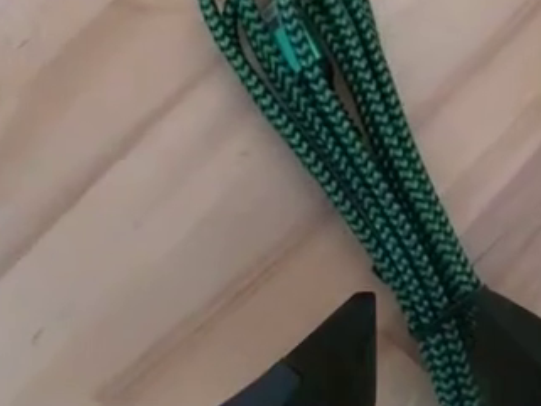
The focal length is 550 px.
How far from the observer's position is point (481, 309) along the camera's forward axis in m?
0.10

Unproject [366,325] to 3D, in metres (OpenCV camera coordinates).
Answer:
(0.016, 0.020, 0.087)

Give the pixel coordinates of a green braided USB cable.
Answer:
(326, 103)

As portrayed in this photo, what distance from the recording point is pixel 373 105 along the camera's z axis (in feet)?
0.37

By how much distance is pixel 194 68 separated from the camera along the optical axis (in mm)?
125

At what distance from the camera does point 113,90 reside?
125 mm

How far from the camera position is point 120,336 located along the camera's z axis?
122 millimetres

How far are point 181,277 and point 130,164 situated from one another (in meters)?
0.03

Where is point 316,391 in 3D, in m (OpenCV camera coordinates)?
(0.006, 0.023, 0.065)

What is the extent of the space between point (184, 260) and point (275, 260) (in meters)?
0.02

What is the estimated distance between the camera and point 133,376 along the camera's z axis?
0.398 feet

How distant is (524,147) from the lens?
120 millimetres

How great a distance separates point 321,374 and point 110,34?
0.294 ft

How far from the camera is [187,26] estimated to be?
12.5cm

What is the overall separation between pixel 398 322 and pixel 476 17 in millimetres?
73
